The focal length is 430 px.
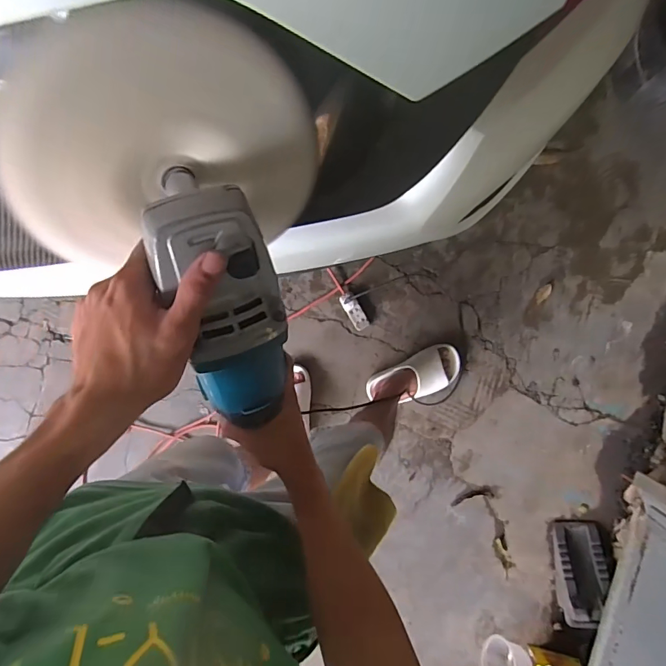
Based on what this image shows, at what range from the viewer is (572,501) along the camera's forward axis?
1154 millimetres

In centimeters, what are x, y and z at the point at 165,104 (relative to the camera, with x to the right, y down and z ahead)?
(-11.4, -15.6, 29.1)

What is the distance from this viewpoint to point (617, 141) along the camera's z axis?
1115mm

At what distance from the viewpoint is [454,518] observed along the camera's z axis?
117.0 centimetres

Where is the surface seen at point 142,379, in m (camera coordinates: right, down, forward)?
(-0.122, 0.030, 0.274)

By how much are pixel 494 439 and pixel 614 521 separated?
1.228ft

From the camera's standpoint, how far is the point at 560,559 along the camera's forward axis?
1129 millimetres

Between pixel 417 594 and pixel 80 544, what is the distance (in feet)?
3.30

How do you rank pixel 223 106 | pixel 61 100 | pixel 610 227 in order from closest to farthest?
pixel 61 100, pixel 223 106, pixel 610 227

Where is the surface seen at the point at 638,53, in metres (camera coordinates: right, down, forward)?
(0.726, -0.665, 1.016)

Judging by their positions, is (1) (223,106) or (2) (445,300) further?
(2) (445,300)

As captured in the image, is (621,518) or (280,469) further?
(621,518)

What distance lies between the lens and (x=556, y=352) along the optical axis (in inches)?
45.77

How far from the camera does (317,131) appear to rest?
0.34m

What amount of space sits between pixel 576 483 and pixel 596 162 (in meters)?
0.86

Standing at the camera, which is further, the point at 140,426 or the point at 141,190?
the point at 140,426

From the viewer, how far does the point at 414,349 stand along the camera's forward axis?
1.19 metres

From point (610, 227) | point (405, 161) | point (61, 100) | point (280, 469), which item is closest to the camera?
point (61, 100)

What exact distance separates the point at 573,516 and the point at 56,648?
127.3 cm

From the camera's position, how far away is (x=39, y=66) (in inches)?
9.54

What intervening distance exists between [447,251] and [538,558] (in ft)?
2.89

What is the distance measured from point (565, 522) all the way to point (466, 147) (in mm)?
1076

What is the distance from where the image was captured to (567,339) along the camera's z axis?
1.15 m
